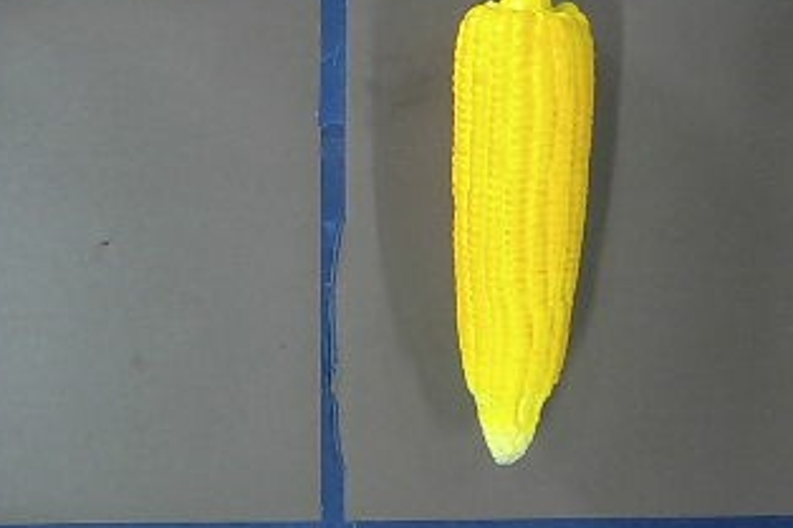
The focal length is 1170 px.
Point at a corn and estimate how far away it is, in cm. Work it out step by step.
Location: (526, 221)
Opposite edges: (452, 220), (586, 223)
Apparent size = √((586 - 452)² + (223 - 220)²) = 134 px
True size ≈ 4.9 cm
Distance from the camera = focal length · true size / apparent size = 1170 · 4.9 / 134 = 42.8 cm
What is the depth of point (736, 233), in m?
0.469
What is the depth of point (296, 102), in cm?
45.9
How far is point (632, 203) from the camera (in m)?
0.467
